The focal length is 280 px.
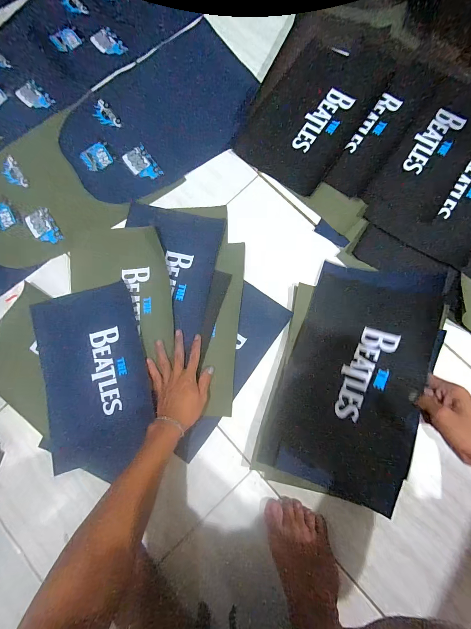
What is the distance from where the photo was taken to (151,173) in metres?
0.601

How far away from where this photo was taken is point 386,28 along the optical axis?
23.31 inches

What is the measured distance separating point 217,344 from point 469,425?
0.382m

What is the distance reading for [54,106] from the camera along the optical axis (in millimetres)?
654

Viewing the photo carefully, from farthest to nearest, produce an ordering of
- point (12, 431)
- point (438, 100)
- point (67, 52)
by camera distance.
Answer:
point (67, 52) > point (438, 100) > point (12, 431)

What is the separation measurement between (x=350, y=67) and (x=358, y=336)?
0.594 meters

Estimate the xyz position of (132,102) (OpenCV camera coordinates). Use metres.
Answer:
(-0.232, -0.479, 0.638)

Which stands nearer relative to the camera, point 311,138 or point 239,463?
point 239,463

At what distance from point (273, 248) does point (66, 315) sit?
16.91 inches

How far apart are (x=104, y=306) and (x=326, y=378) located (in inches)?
17.28

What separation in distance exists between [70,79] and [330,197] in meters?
0.665

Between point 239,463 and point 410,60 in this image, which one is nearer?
point 239,463

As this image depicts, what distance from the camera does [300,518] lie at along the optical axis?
0.468m

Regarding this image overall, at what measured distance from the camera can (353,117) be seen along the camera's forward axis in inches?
23.04

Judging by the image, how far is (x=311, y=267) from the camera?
54.7 centimetres

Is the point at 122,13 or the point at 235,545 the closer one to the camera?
the point at 235,545

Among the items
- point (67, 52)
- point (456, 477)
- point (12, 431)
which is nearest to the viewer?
point (456, 477)

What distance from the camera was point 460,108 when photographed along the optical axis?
1.892ft

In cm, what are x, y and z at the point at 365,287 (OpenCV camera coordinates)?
(23.8, -5.0, 51.7)

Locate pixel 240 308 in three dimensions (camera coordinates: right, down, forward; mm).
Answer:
(9, -12, 541)

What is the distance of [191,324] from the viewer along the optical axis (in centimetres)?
53.7

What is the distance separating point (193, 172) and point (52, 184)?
31.1 cm

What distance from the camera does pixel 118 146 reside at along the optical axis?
24.39 inches
